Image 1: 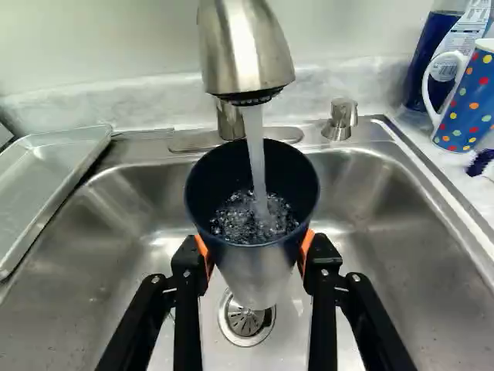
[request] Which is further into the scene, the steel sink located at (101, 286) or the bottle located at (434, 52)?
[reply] the steel sink
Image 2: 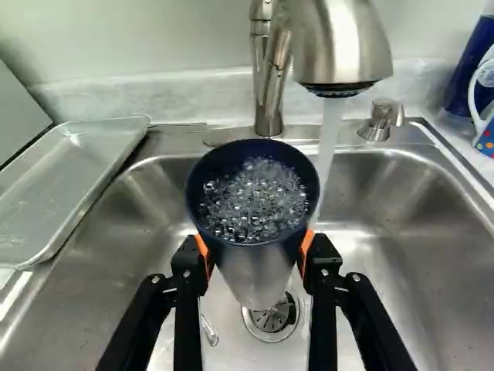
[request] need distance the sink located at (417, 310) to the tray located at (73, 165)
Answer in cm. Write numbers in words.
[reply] sixty-seven centimetres
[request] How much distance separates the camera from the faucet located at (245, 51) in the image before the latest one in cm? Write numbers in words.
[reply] nine centimetres
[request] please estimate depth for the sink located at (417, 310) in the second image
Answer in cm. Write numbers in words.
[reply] thirty-one centimetres
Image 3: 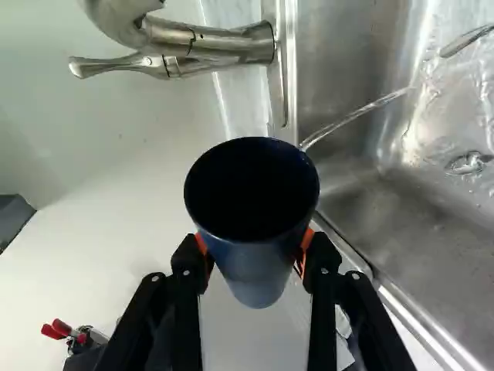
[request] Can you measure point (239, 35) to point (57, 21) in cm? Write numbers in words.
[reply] twenty-eight centimetres
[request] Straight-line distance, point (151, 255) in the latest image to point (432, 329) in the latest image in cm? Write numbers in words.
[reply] sixty centimetres
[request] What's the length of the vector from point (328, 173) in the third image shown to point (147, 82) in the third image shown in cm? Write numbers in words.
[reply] thirty-eight centimetres
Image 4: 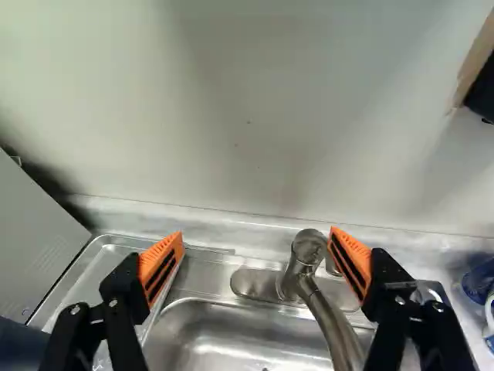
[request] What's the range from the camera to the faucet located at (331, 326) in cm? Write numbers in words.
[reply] eighteen centimetres
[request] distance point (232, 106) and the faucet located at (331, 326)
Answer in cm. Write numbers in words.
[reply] twenty-eight centimetres
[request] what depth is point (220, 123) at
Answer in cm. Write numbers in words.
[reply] twenty-six centimetres
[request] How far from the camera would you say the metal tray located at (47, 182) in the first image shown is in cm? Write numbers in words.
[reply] thirty-one centimetres
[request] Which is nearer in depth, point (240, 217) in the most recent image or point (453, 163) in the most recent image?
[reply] point (453, 163) in the most recent image
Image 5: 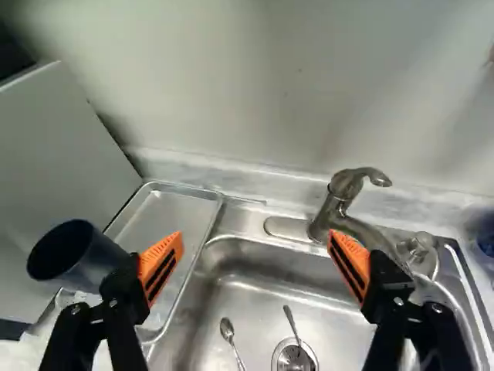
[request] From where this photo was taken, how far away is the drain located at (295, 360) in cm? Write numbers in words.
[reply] forty-five centimetres
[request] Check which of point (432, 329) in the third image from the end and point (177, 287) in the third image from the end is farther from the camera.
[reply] point (432, 329) in the third image from the end
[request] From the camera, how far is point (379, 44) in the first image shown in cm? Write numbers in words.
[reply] thirty-four centimetres
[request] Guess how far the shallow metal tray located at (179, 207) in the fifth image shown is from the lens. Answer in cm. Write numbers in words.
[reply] forty-nine centimetres
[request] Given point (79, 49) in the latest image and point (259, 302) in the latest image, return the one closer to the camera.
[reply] point (79, 49) in the latest image
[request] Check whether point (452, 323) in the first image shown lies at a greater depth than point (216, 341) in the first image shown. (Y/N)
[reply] N
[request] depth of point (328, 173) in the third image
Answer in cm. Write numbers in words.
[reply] thirty-seven centimetres
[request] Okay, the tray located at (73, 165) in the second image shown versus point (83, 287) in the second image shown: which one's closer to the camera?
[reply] point (83, 287) in the second image shown
